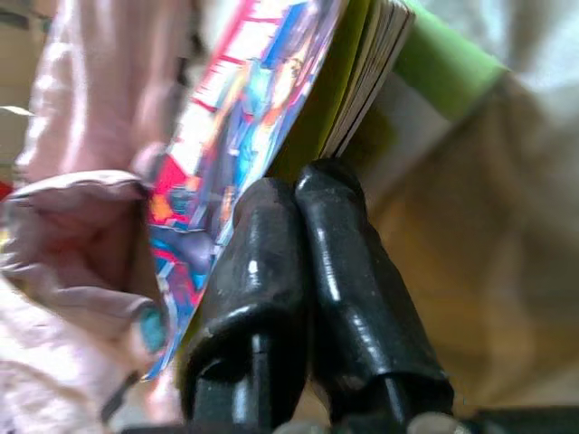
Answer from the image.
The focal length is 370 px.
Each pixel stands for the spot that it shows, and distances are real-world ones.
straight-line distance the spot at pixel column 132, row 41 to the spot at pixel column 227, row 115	156 millimeters
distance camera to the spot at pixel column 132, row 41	270 millimeters
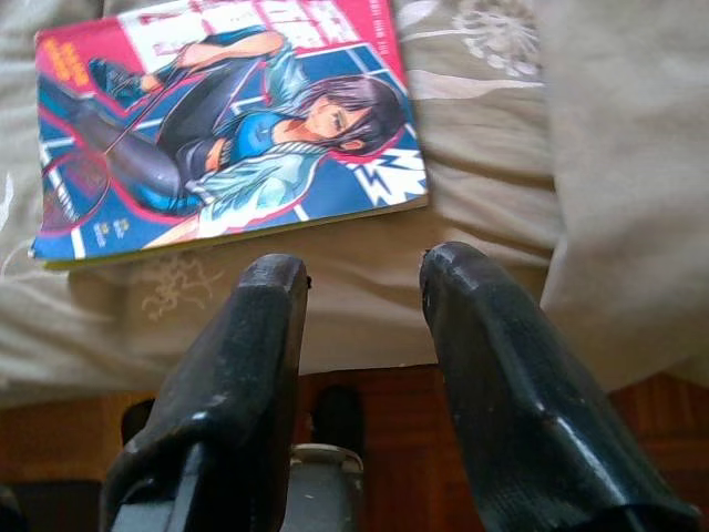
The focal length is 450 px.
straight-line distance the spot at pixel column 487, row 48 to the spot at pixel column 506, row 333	226 millimeters
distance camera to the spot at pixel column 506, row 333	63 millimeters
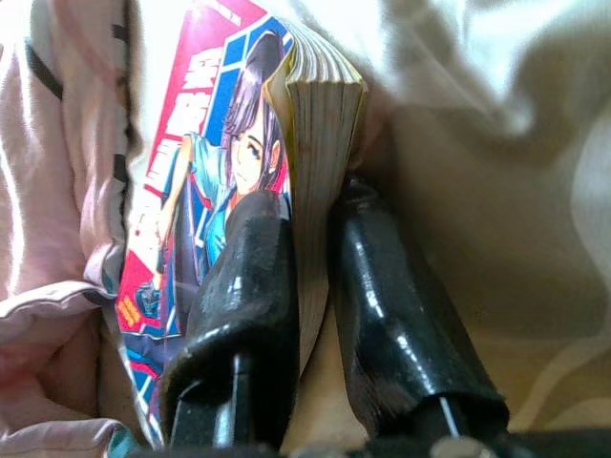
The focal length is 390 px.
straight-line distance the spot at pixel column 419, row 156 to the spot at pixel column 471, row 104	14 millimeters
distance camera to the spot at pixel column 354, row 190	85 millimeters
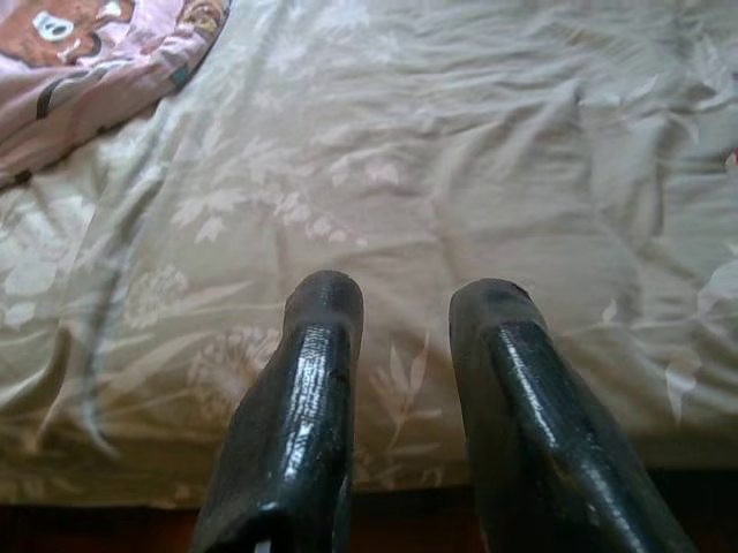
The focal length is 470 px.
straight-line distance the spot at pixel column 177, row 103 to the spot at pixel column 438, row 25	335 millimeters
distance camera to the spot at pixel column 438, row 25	571 millimeters
